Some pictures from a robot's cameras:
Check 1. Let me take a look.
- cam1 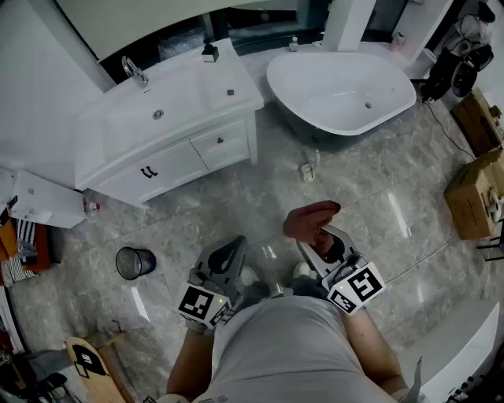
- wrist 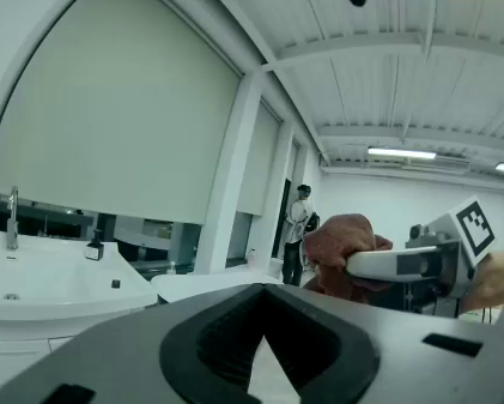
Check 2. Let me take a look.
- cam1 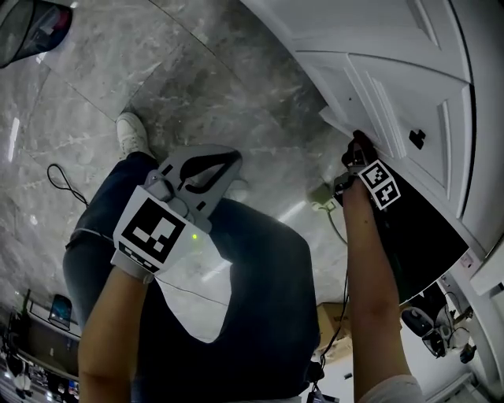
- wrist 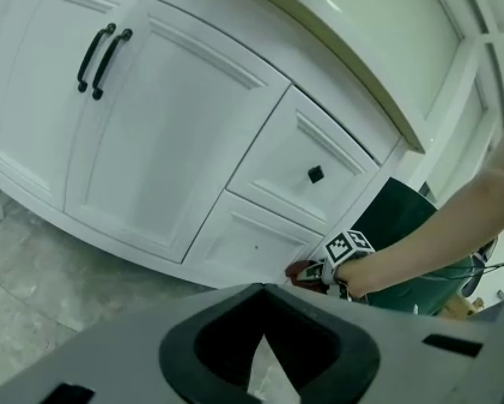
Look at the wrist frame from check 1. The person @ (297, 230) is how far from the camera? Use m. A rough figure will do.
Roughly 2.5 meters.

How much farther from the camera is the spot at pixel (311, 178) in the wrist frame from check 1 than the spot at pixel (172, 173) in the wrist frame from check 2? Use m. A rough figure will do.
3.2 meters.

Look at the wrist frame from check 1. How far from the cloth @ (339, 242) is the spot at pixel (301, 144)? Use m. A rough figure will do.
Roughly 3.3 meters.

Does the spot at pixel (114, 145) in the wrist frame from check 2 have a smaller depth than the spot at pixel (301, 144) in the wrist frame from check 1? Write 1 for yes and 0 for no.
1

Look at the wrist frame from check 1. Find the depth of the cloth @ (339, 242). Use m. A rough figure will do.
Roughly 0.2 meters.

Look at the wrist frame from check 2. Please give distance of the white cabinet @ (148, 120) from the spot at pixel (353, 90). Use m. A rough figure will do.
Roughly 0.4 meters.

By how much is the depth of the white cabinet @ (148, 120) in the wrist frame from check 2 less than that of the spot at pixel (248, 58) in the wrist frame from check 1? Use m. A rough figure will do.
1.2 meters.

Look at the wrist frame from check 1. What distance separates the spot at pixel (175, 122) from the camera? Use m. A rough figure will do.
Roughly 1.2 meters.

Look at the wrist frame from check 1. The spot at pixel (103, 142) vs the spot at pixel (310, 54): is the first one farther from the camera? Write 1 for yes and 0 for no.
0

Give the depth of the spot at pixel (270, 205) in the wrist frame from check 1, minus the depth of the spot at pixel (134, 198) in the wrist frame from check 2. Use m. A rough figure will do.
2.1 meters.

